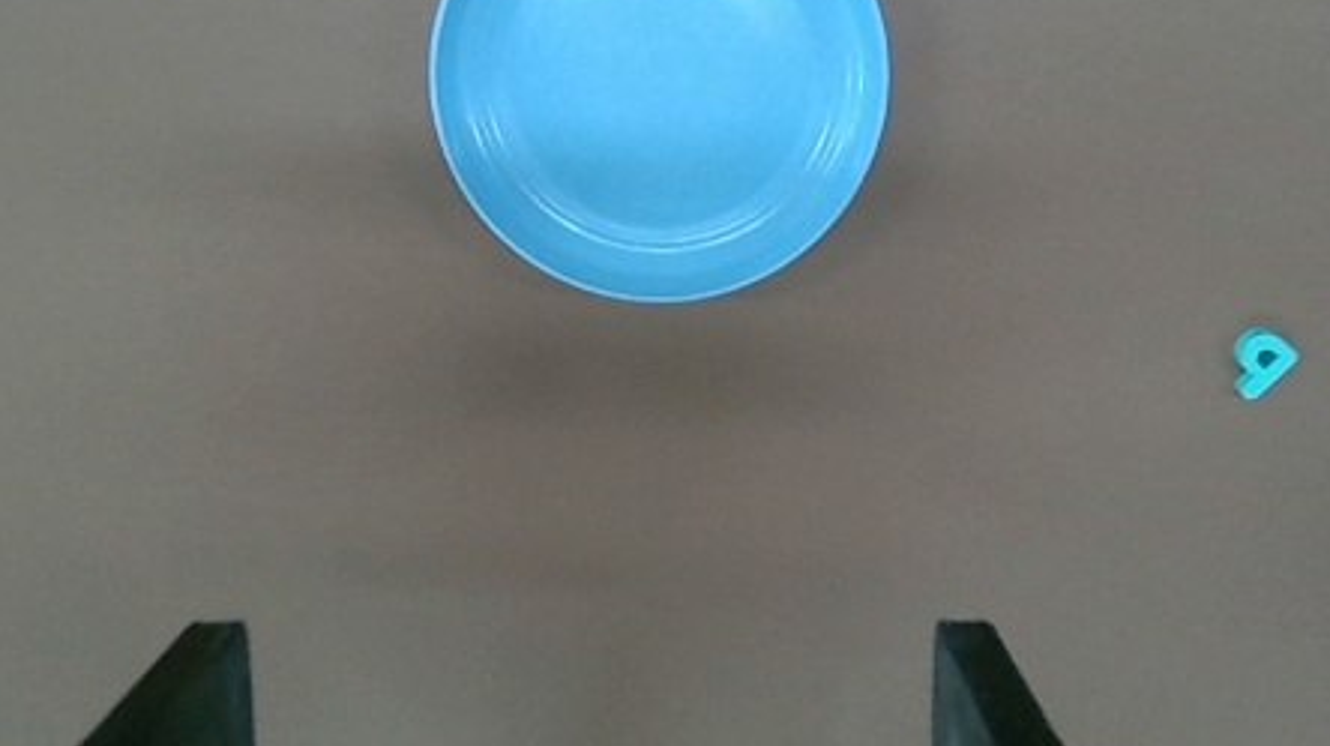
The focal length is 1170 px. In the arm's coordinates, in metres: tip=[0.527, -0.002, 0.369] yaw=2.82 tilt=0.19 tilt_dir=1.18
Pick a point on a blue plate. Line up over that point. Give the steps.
Blue plate: at (663, 76)
Spot straight below the gripper: (655, 115)
Error right in the picture ≈ 0.004 m
Error up in the picture ≈ 0.017 m
Picture right, in the arm's axes = (cos(yaw), sin(yaw)) = (cos(2.82), sin(2.82)) = (-0.949, 0.316)
Picture up, in the arm's axes = (-sin(yaw), cos(yaw)) = (-0.316, -0.949)
Move = error right × picture right + error up × picture up = 0.004 × (-0.949, 0.316) + 0.017 × (-0.316, -0.949) = (-0.009, -0.015) m
Target = tip + move = (0.527, -0.002) + (-0.009, -0.015) = (0.518, -0.017) m
Length of the move = √((-0.009)² + (-0.015)²) = 0.017 m
Lined up before the move (within 0.02 m)? 0.017 < 0.02, so yes
